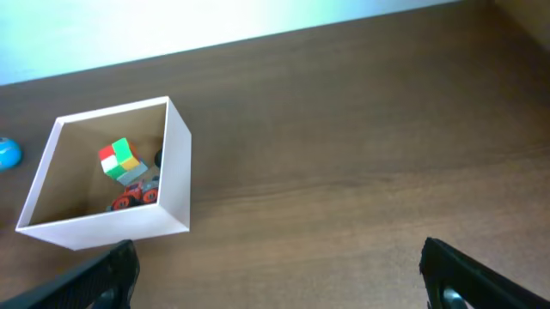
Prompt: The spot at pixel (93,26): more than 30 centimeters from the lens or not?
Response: yes

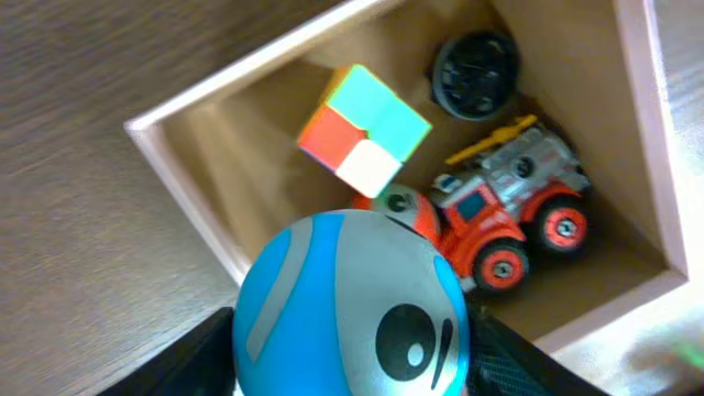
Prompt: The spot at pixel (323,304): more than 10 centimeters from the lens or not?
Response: no

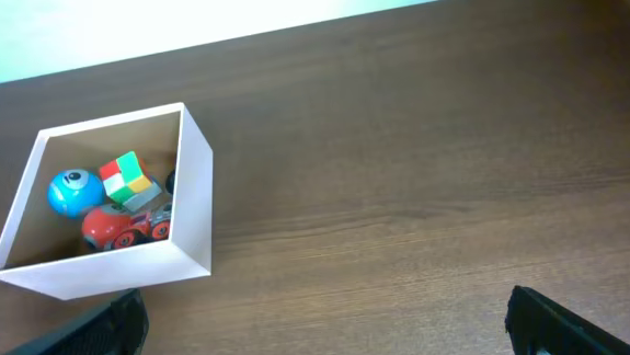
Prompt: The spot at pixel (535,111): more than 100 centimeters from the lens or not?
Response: no

